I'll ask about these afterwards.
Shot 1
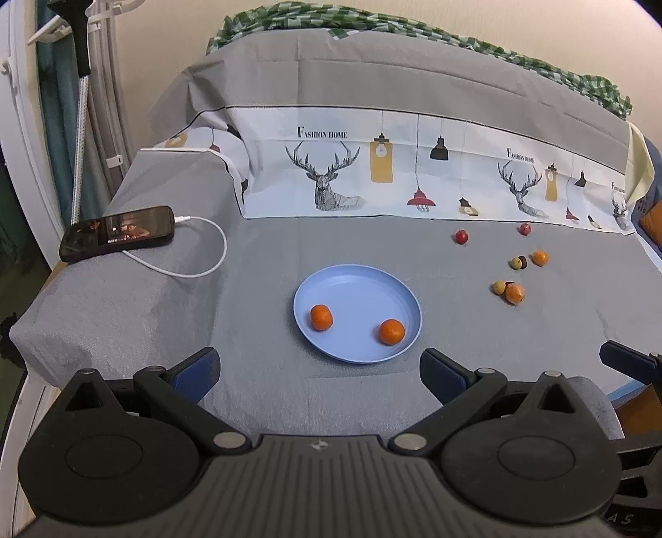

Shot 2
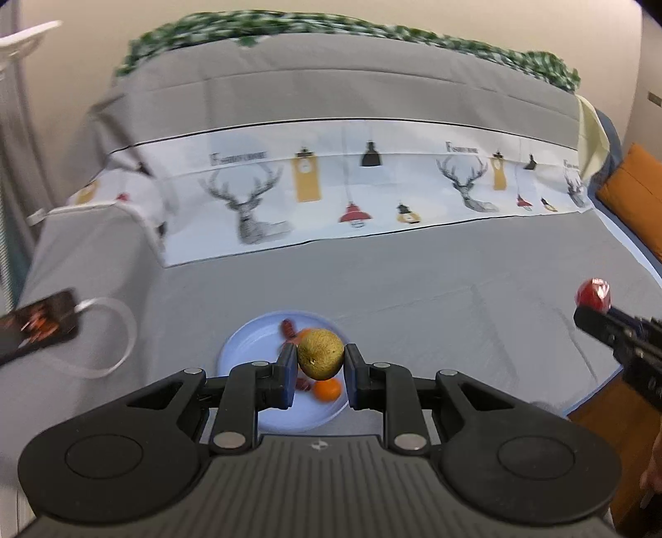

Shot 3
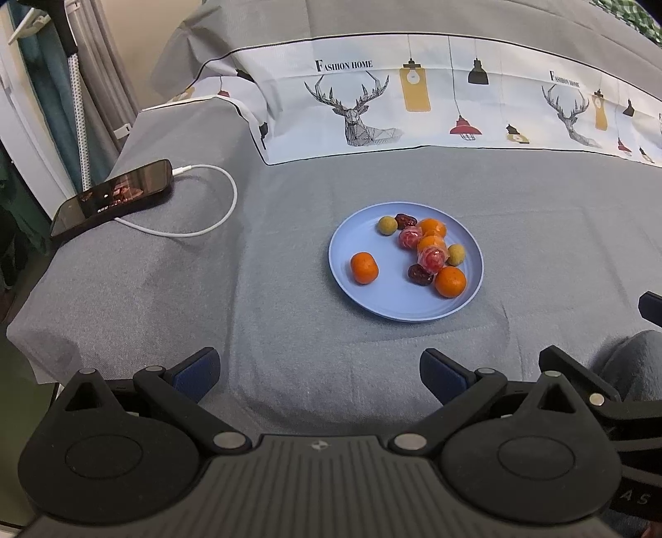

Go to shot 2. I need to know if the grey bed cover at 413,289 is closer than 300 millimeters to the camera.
No.
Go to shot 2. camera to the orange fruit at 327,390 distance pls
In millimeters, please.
383
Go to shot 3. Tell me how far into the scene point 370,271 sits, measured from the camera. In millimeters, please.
354
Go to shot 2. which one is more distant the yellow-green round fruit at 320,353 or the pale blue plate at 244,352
pale blue plate
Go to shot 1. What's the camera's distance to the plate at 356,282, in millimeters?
521
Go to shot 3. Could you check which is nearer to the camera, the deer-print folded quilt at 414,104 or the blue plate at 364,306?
blue plate
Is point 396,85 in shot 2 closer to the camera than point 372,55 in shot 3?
No.
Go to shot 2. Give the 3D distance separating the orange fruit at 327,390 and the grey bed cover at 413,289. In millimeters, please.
271
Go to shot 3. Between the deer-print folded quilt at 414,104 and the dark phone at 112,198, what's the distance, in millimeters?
615
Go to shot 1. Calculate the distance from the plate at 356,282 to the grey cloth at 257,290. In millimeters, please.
168
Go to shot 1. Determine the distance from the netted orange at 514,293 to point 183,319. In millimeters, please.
548
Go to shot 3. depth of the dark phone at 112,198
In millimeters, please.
268
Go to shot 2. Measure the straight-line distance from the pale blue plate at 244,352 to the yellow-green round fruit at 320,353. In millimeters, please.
334
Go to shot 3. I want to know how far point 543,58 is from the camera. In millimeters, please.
474
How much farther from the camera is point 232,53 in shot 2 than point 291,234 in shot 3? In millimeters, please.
86
